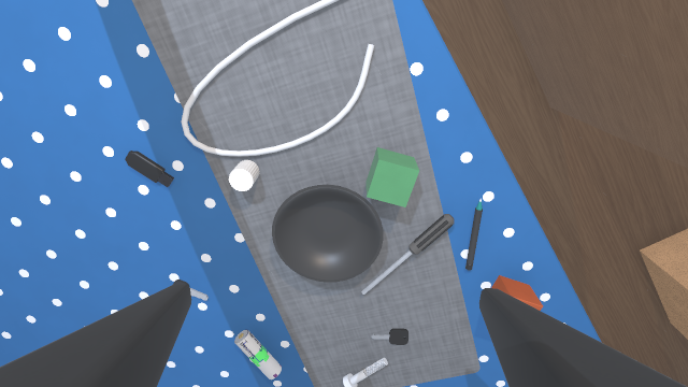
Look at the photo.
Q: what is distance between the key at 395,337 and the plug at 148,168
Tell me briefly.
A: About 34.0 centimeters, straight-line.
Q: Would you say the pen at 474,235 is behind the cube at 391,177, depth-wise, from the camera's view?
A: yep
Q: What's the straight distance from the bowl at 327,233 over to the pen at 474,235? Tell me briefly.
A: Looks like 15.7 centimeters.
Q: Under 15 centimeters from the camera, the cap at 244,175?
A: nope
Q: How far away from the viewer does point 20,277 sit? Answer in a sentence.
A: The camera is 46.9 centimeters from point 20,277.
